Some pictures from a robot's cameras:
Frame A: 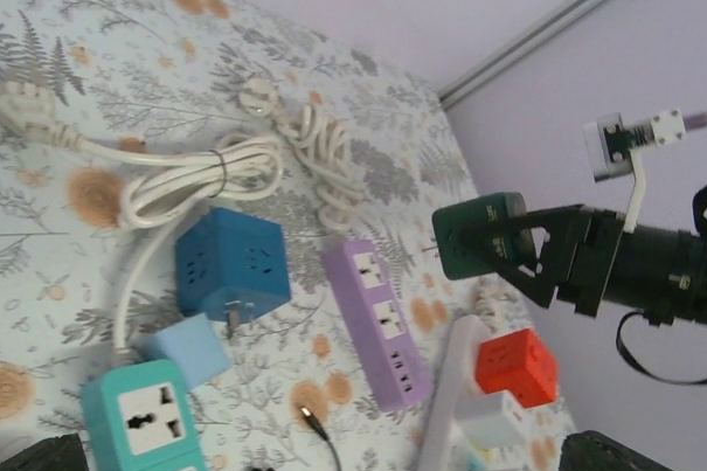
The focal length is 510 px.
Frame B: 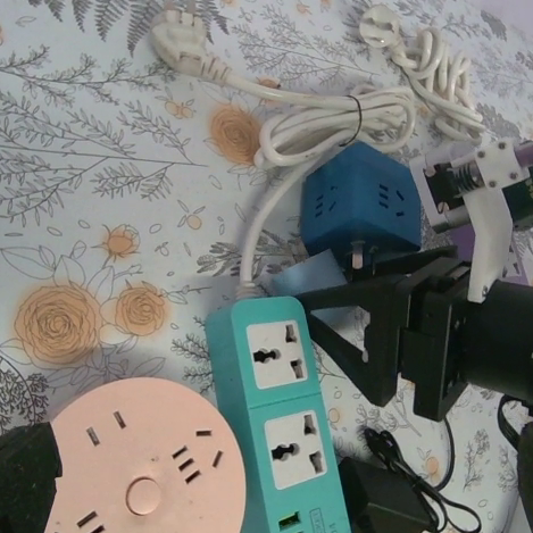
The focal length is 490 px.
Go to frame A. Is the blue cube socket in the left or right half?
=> left
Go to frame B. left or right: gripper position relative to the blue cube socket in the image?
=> left
